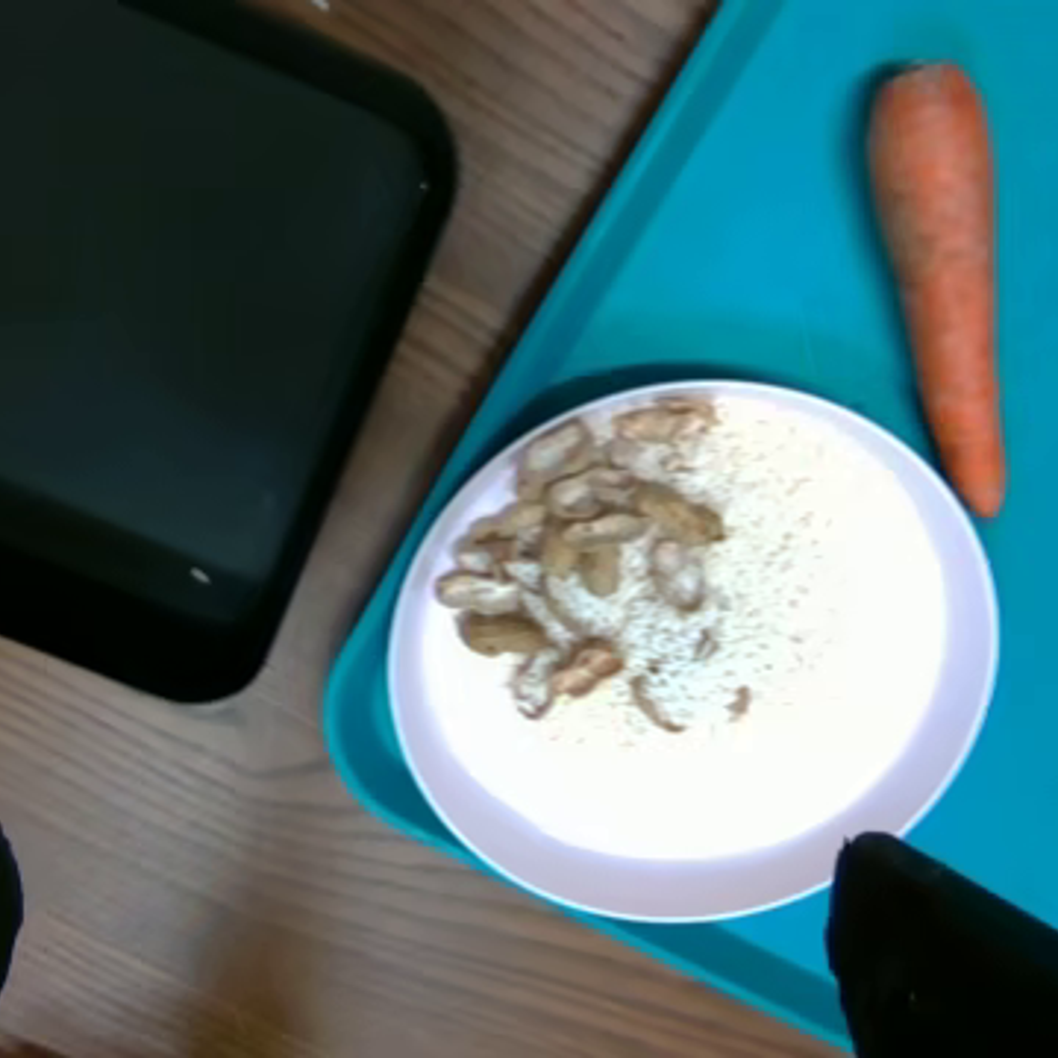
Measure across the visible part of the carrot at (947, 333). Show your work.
True span ≈ 12.2 cm
Edges: (920, 65), (964, 501)
Span in pixels = √((964 - 920)² + (501 - 65)²) = 438 px
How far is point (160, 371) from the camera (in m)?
0.292
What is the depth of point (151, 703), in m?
0.334
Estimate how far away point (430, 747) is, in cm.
31.0
